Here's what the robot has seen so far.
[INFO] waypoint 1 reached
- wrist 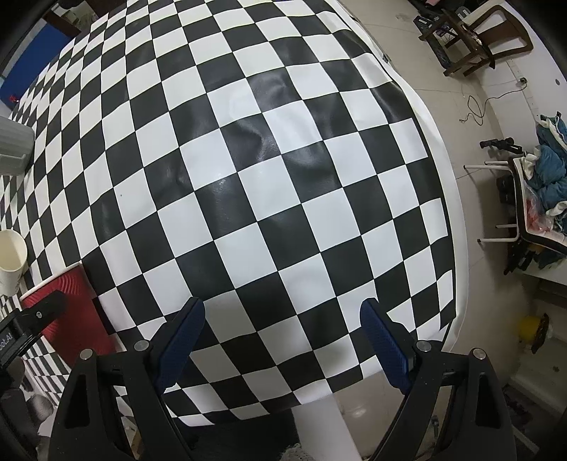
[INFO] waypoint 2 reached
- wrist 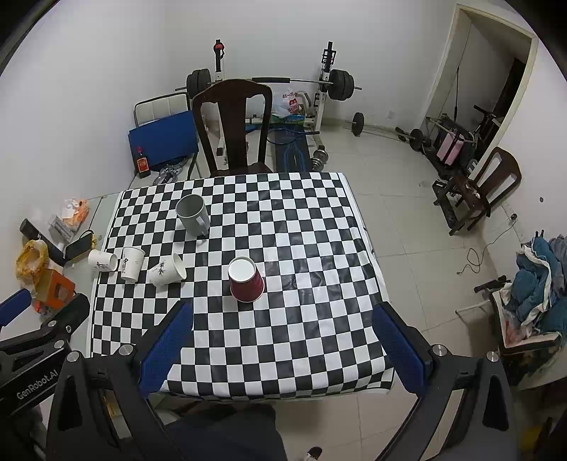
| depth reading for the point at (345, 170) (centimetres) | 201.5 |
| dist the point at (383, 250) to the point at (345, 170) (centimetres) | 91.0 |
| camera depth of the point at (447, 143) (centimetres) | 194.9 |
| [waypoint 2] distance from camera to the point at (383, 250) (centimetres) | 154.9 |
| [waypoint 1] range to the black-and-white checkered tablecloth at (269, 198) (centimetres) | 18.4 |
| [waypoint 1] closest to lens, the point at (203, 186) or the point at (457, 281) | point at (203, 186) |
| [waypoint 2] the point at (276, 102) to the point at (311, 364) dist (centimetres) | 215.2 |
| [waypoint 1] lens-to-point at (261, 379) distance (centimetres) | 20.1 |
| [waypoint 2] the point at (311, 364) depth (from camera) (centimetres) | 47.6 |
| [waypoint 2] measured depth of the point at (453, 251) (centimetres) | 159.8 |
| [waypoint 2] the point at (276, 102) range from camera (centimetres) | 183.7 |
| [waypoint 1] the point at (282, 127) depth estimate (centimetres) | 17.8 |
